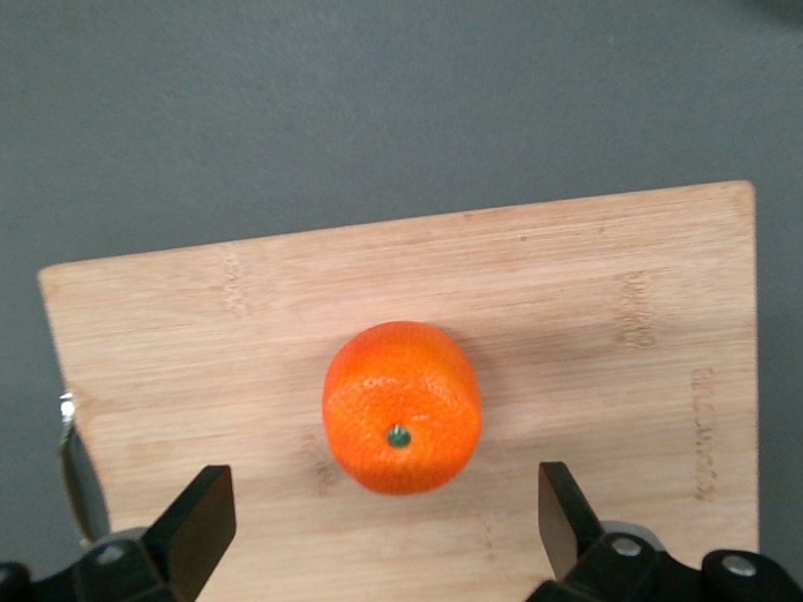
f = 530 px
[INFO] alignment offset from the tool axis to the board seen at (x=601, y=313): 9 cm right / 5 cm up
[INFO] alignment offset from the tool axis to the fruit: 0 cm right / 2 cm up
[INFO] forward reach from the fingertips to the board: 8 cm
